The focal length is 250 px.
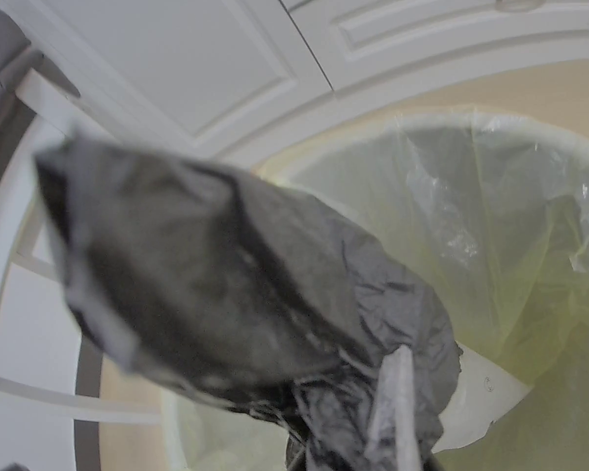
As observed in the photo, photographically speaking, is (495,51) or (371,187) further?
(495,51)

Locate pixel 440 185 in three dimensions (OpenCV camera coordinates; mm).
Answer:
(67, -25, 106)

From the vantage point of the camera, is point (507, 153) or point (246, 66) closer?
point (507, 153)

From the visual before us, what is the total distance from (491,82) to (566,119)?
7.01 inches

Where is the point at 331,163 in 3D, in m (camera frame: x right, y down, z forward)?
(0.017, -0.036, 0.126)

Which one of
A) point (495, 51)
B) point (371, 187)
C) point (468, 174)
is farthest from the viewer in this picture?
point (495, 51)

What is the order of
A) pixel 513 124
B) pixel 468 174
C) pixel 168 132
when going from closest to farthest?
pixel 513 124, pixel 468 174, pixel 168 132

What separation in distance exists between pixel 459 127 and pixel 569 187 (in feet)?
0.167

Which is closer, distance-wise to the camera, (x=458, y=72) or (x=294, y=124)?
(x=458, y=72)

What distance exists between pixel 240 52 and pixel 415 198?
48.1cm

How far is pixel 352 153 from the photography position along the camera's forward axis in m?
0.120

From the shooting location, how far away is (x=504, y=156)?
0.078 m

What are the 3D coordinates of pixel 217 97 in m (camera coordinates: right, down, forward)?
(-0.172, -0.288, 0.516)

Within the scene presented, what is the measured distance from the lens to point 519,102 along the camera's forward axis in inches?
12.61

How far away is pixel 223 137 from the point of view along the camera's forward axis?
0.603 m

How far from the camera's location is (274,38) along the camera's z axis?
0.407m

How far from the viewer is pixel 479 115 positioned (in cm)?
8.3

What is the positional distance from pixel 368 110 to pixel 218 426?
1.934ft

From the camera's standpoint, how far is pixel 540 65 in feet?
1.066

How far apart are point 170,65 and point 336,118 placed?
1.197 feet

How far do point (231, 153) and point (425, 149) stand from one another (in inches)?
24.51

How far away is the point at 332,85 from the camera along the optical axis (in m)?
0.477

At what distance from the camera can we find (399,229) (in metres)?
0.134
